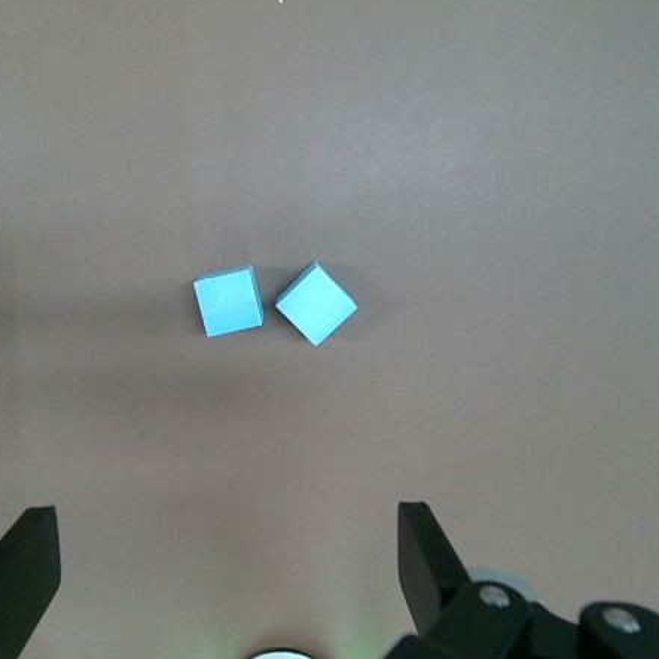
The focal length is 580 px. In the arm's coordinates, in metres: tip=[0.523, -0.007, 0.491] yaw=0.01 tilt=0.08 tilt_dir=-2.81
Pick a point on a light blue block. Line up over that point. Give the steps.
Light blue block: at (314, 302)
Where the gripper would land: (286, 300)
Offset right in the picture ≈ 0.029 m
Offset up in the picture ≈ -0.002 m
Picture right, in the arm's axes = (cos(yaw), sin(yaw)) = (cos(0.01), sin(0.01)) = (1.000, 0.010)
Picture up, in the arm's axes = (-sin(yaw), cos(yaw)) = (-0.010, 1.000)
Move = offset right × picture right + offset up × picture up = 0.029 × (1.000, 0.010) + (-0.002) × (-0.010, 1.000) = (0.029, -0.002) m
New position = tip + move = (0.523, -0.007) + (0.029, -0.002) = (0.552, -0.009) m
Distance to move = √(0.029² + (-0.002)²) = 0.029 m
Lined up before moving (within 0.02 m)? 0.029 ≥ 0.02, so no
